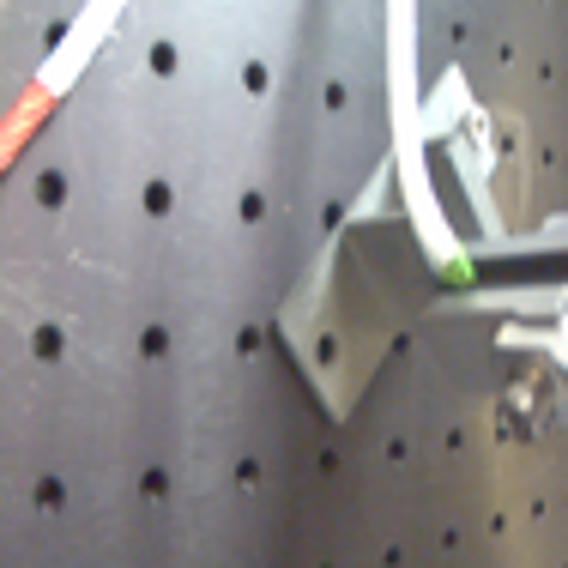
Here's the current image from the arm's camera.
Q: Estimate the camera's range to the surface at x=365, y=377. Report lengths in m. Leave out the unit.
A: 0.172
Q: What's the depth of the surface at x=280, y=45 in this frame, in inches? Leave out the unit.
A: 6.3
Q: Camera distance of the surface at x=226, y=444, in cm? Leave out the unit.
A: 15.3
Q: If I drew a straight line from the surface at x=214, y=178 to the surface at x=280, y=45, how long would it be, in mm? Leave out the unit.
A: 33
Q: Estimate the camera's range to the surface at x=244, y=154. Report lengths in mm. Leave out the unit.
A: 155
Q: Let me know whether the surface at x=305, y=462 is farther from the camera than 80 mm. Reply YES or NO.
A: YES.
